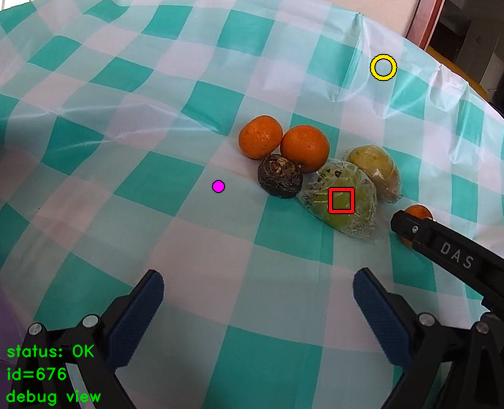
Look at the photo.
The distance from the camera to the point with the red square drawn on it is 0.161m.
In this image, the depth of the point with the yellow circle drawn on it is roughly 0.217m.
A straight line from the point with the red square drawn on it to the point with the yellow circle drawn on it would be 0.202m long.
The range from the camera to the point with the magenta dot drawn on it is 0.182m.
